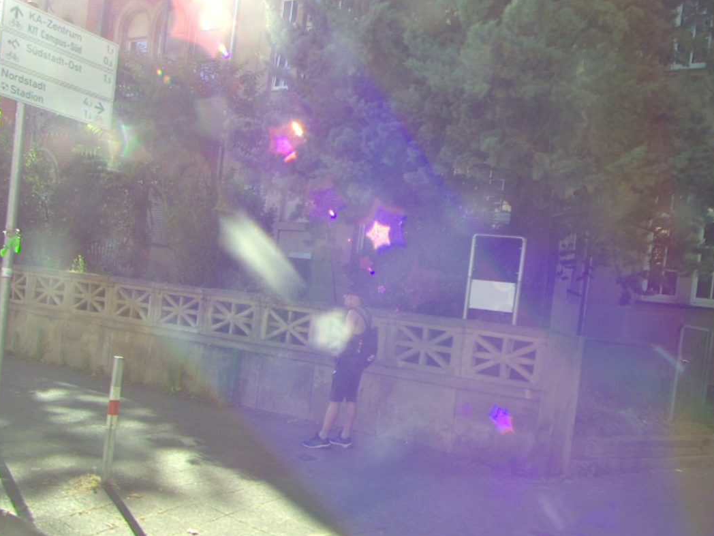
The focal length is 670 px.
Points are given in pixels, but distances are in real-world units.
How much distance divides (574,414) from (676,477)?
175cm

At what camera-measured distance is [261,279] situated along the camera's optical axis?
11.9 metres

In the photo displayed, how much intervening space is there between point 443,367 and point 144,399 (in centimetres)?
383

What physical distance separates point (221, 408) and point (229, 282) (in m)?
3.09

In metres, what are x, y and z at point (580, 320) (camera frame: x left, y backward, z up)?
(-4.16, -12.17, -0.94)

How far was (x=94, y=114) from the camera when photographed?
6359 millimetres

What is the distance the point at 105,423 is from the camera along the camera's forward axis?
7010 mm

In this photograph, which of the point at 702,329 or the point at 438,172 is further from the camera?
the point at 702,329

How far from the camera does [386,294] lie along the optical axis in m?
10.6

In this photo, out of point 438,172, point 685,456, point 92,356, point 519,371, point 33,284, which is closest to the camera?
point 438,172

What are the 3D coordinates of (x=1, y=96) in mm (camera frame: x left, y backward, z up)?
(2793, -5723, 1282)

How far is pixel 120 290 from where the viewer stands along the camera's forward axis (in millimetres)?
9941

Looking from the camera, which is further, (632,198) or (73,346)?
(73,346)

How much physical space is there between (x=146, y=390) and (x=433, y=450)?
4237mm

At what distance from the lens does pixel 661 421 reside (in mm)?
8813

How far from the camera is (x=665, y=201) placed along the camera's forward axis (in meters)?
6.63

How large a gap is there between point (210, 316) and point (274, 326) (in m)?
1.06

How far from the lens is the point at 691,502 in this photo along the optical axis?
5973 millimetres

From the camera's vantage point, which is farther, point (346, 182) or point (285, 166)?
point (285, 166)

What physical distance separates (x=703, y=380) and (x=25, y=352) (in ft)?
36.3

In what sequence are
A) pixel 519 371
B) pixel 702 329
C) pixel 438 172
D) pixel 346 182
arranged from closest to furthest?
1. pixel 438 172
2. pixel 346 182
3. pixel 519 371
4. pixel 702 329

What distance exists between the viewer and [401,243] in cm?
1077

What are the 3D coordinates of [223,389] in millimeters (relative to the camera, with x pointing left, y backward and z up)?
(1659, -8465, -1465)
